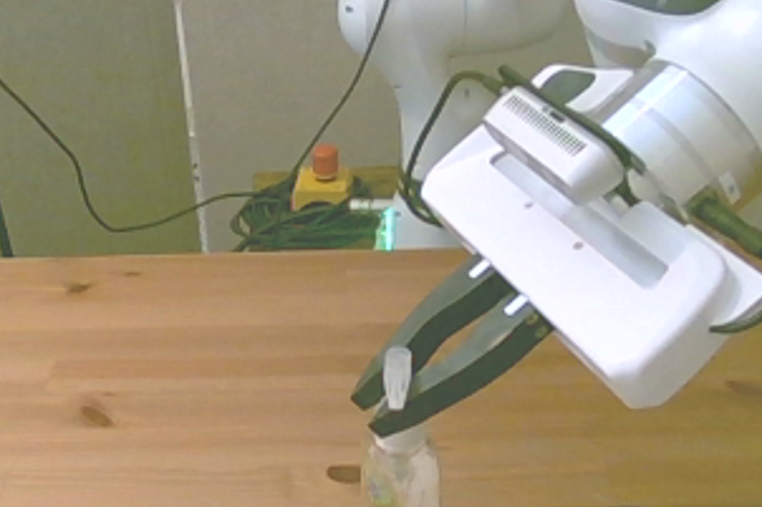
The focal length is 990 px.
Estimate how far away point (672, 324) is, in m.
0.425
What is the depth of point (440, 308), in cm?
51.8
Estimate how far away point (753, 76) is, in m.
0.457
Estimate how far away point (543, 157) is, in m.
0.525
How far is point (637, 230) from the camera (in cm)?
46.4
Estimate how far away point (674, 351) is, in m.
0.425
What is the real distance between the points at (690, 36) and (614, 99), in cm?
4.6
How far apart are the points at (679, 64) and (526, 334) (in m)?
0.147
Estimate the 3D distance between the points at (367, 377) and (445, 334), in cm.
4.7
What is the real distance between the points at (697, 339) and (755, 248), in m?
0.050
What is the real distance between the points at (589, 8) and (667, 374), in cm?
21.2
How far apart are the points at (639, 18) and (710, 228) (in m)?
0.119
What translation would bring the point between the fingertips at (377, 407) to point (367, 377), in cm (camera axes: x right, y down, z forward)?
-0.5, -1.6, 0.1
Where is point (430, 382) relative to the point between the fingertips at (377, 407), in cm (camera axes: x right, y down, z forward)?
2.5, -1.5, -2.4
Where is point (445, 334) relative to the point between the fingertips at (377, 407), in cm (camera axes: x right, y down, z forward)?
3.6, -3.8, -0.1
